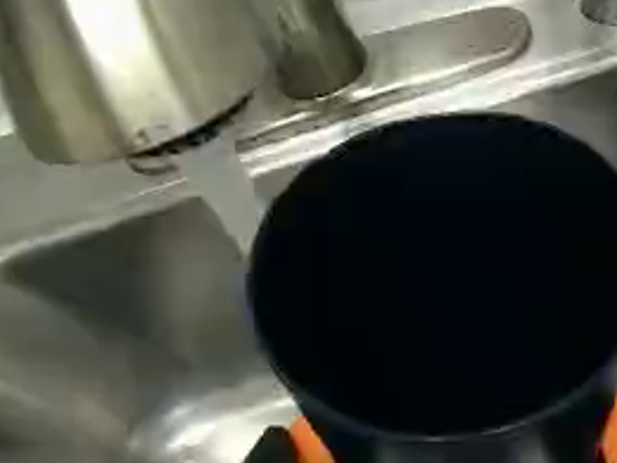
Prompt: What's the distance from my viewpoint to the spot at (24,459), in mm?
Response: Approx. 390 mm

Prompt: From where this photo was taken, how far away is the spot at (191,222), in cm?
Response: Approx. 37 cm

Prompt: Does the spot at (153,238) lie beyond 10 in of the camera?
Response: Yep

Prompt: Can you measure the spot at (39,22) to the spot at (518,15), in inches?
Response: Approx. 12 in

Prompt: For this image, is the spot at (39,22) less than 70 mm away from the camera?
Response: Nope

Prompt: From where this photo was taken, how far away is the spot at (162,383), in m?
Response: Approx. 0.47 m

